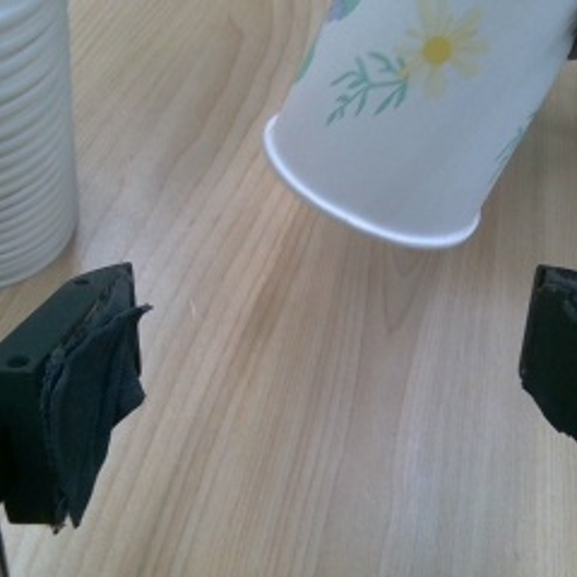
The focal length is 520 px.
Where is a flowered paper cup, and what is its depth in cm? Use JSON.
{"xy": [393, 135], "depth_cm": 11.1}
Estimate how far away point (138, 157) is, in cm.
22.9
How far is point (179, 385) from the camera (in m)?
0.185
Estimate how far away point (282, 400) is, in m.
0.193
